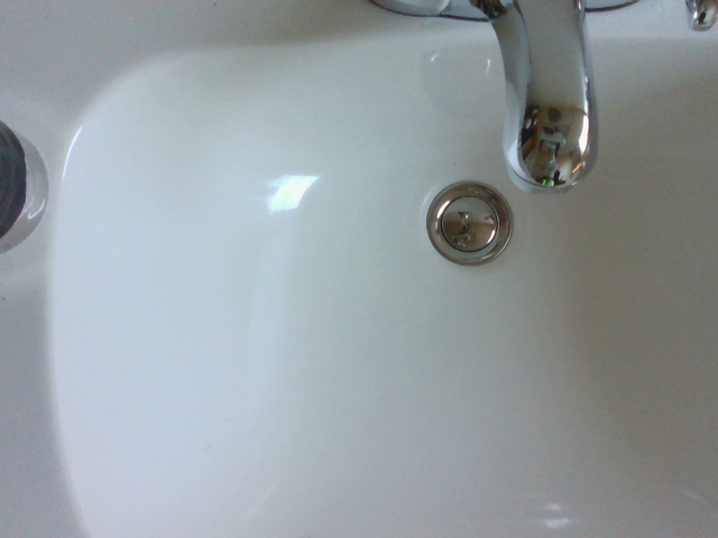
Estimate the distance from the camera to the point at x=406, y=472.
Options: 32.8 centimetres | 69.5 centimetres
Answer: 32.8 centimetres
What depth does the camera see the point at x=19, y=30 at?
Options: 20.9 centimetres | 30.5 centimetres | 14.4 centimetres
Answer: 30.5 centimetres
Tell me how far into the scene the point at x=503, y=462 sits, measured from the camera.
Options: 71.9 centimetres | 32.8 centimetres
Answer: 32.8 centimetres
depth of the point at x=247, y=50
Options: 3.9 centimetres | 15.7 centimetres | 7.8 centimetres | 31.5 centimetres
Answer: 31.5 centimetres
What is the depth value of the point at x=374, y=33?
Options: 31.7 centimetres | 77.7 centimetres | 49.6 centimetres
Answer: 31.7 centimetres
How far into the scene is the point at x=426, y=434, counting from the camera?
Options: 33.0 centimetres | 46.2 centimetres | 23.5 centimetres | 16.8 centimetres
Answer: 33.0 centimetres
